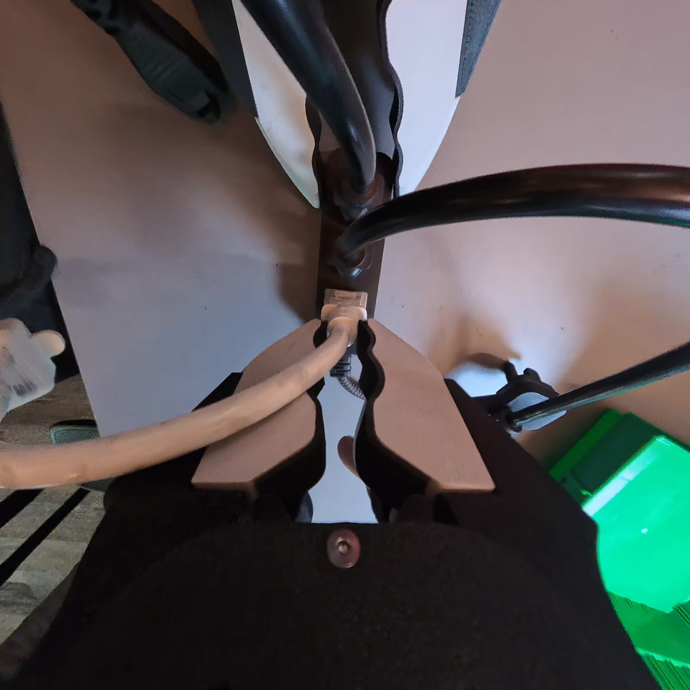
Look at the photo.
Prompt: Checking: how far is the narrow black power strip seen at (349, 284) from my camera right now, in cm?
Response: 17.0

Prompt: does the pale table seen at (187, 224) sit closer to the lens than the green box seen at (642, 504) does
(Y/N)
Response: Y

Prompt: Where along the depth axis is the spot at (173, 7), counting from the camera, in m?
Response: 0.151

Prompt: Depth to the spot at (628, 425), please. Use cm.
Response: 20.2

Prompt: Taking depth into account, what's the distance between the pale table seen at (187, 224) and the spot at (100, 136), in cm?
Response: 6.4

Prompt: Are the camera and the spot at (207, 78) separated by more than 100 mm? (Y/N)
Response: Y

